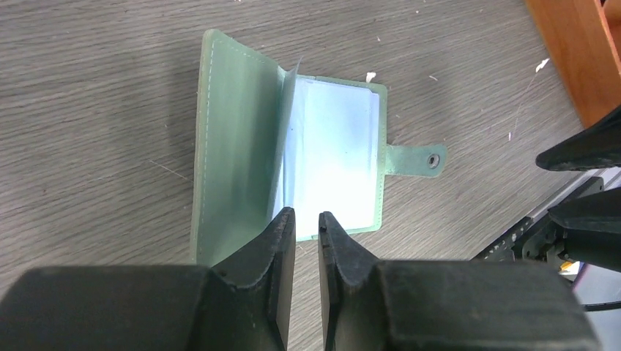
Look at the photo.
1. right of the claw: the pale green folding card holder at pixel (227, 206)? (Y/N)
N
